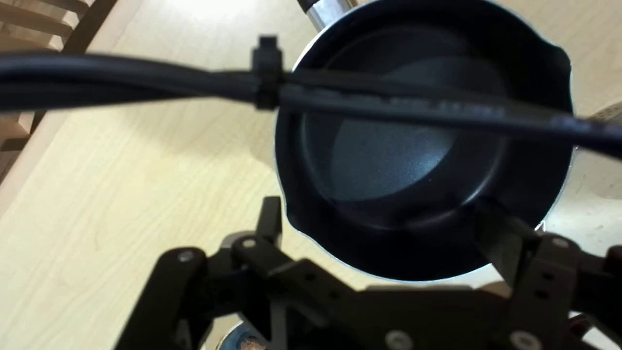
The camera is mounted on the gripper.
The distance between the lens and the spot at (521, 327) is 73 mm.
Comparing the spot at (590, 245) and the spot at (92, 314), the smaller distance from the camera belongs to the spot at (590, 245).
The distance from the camera to the spot at (16, 311) is 430 mm.
In camera coordinates, the spot at (50, 223) has a depth of 399 mm.
